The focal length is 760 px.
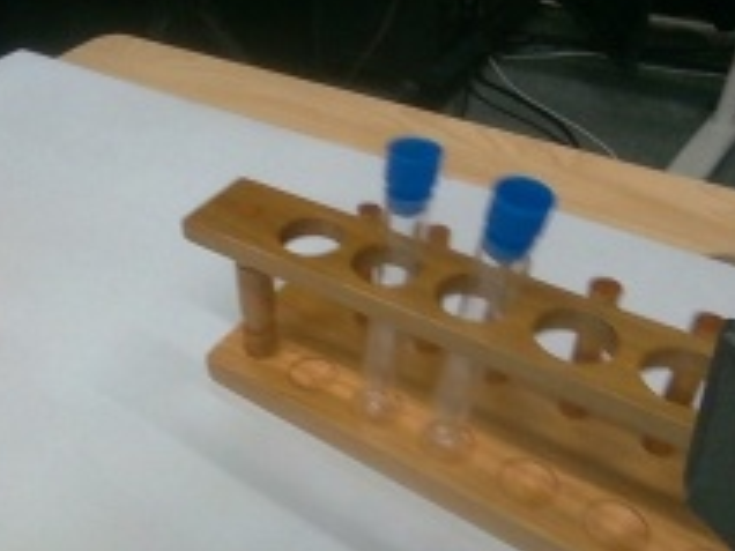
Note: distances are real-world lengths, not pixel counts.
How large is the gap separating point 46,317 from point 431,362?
18.8cm

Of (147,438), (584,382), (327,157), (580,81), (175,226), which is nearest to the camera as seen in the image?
(584,382)

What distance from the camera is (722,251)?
1.394 feet

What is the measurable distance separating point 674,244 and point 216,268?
241 mm

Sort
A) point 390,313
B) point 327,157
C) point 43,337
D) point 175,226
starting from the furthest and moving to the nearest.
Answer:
point 327,157
point 175,226
point 43,337
point 390,313

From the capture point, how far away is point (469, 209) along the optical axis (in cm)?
41.9

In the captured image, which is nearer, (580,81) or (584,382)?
(584,382)

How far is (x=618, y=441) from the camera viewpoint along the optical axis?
28.3 cm

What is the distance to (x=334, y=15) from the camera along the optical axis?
1.63 meters

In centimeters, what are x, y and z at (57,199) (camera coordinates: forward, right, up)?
(43.1, -18.6, 4.6)

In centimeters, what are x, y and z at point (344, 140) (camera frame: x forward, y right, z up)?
(52.1, -1.7, 9.1)

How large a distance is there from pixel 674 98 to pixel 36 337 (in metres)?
1.78

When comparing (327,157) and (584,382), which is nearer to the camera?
(584,382)

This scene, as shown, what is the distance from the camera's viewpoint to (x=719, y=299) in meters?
0.36

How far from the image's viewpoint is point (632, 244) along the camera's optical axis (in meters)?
0.40

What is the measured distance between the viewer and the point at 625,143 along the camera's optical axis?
171.4 centimetres

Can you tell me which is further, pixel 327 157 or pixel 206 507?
pixel 327 157

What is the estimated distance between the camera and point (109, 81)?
0.56 m

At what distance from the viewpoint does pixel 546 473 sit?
0.27 meters

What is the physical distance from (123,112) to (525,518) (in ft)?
1.29

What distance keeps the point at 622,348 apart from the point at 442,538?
0.10 meters

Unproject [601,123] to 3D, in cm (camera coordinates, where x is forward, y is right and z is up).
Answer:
(177.5, 50.1, 33.3)

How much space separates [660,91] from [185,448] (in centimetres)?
182.3
